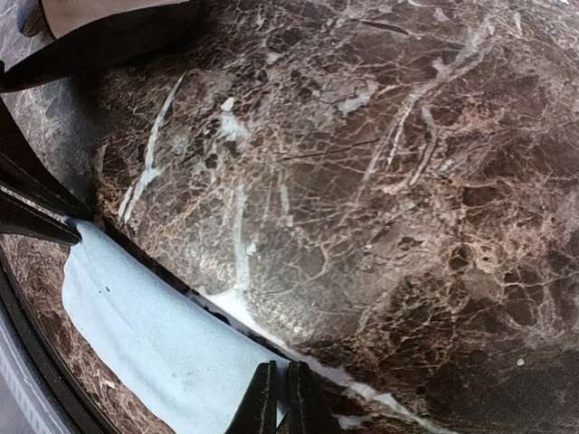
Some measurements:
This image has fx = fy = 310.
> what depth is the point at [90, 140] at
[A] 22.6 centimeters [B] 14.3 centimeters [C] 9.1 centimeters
[B] 14.3 centimeters
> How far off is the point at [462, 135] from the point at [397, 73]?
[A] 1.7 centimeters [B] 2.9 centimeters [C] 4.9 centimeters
[B] 2.9 centimeters
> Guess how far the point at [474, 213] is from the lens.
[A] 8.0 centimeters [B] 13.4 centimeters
[A] 8.0 centimeters
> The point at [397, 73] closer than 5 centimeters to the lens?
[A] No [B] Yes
[A] No
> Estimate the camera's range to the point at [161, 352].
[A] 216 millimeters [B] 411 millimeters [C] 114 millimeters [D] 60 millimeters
[C] 114 millimeters
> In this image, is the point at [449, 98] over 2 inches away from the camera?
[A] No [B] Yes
[B] Yes
